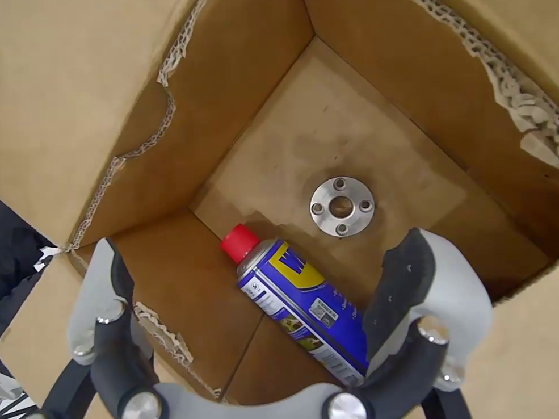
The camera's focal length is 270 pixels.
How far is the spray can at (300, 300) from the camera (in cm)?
25.3
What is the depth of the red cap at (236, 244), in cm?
27.8
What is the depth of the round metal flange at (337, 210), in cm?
25.7
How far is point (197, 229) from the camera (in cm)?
31.2
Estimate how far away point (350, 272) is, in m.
0.281
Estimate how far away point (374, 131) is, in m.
0.244
